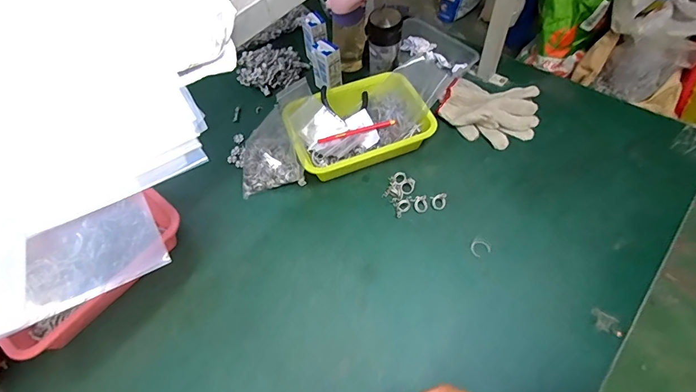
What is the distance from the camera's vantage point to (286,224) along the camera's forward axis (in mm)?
758

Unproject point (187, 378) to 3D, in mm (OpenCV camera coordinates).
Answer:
(-247, 279, 629)

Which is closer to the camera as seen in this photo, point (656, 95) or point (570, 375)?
point (570, 375)

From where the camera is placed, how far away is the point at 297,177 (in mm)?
798

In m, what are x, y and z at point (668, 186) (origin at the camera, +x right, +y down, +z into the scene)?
(0.585, -0.018, 0.777)

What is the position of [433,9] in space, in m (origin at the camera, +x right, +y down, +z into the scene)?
(0.524, -1.149, 2.550)

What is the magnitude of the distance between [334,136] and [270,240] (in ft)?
0.79

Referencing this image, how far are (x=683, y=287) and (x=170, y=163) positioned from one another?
5.601 feet

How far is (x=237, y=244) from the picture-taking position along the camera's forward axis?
74.3 cm

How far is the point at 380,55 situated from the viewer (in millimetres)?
864

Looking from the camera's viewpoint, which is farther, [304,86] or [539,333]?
[304,86]

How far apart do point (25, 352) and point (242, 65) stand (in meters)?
0.71

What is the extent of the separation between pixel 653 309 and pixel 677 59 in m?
0.87

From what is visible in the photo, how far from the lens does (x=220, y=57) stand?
319 mm

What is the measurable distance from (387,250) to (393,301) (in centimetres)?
8.7

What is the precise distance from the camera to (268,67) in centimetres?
96.8

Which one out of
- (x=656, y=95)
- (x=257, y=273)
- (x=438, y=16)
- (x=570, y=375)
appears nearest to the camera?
(x=570, y=375)

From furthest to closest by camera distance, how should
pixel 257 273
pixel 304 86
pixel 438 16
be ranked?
pixel 438 16 → pixel 304 86 → pixel 257 273

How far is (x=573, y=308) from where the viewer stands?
0.65 m

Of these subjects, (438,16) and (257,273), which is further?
(438,16)

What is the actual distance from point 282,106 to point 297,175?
14.6 centimetres

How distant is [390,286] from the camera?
688mm

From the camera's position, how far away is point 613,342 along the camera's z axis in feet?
2.03
